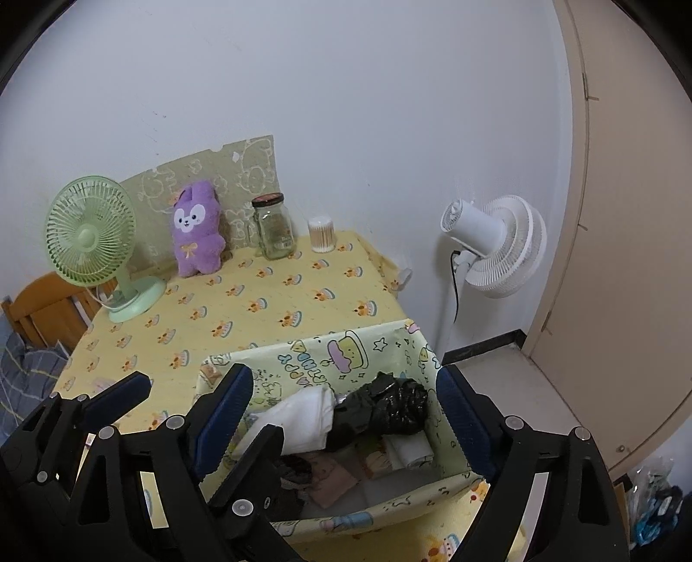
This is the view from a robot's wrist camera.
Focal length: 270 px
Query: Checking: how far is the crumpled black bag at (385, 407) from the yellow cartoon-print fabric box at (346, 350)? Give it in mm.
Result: 65
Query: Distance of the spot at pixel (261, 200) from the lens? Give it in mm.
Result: 524
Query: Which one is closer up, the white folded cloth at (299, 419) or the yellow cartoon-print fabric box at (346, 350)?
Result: white folded cloth
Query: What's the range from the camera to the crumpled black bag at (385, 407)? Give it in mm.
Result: 187
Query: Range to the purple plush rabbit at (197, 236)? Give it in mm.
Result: 531
